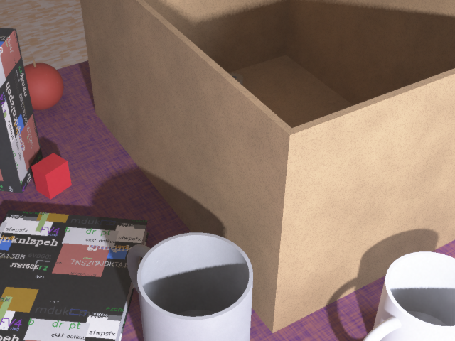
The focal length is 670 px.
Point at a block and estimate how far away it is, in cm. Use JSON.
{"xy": [51, 175], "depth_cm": 72.0}
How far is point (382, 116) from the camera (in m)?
0.506
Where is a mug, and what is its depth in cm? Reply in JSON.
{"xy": [193, 288], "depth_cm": 59.6}
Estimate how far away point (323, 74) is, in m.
0.913
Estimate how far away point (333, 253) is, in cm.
58.0
